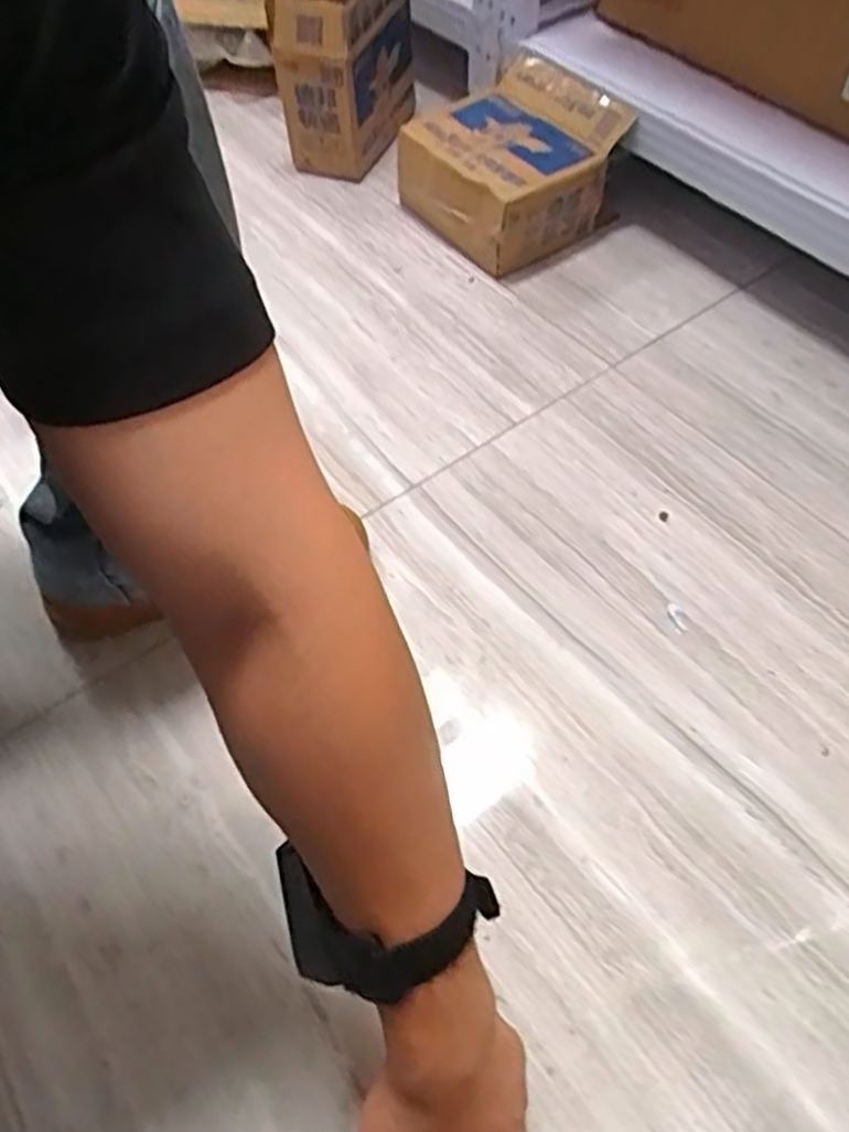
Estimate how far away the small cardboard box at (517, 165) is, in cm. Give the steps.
Edge pixels: (404, 124), (591, 233)
Real size ≈ 24.8 cm
Size in pixels = √((591 - 404)² + (233 - 124)²) = 216 px
Focal length ≈ 820 px
Distance from the camera = focal length × real size / size in pixels = 820 × 24.8 / 216 = 94.1 cm
